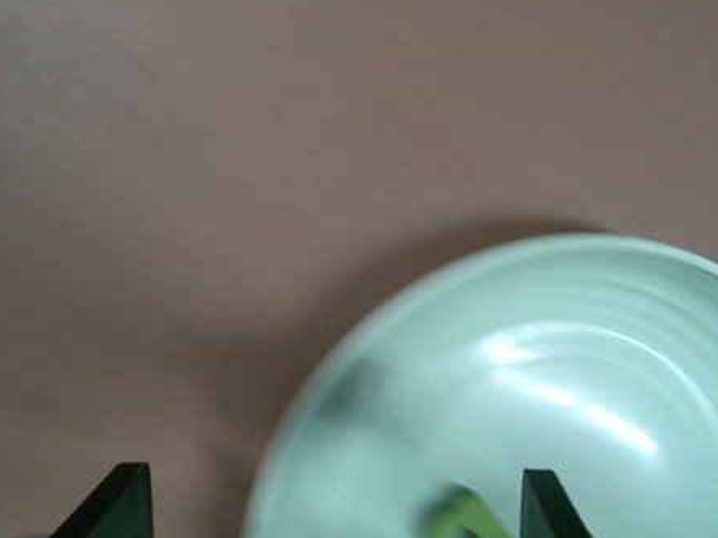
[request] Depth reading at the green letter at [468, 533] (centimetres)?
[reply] About 20.4 cm.
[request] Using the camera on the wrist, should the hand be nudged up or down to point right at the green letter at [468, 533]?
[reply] Down.
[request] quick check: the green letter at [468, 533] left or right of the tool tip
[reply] Right.
